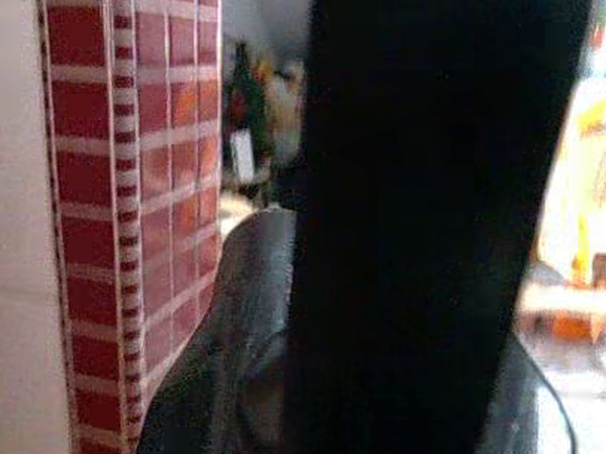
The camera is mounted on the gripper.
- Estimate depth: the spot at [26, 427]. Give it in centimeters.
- 56 centimeters.
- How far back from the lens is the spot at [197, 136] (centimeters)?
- 55 centimeters.
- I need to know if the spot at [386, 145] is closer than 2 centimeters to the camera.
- No.
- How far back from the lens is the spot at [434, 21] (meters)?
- 0.05 meters.
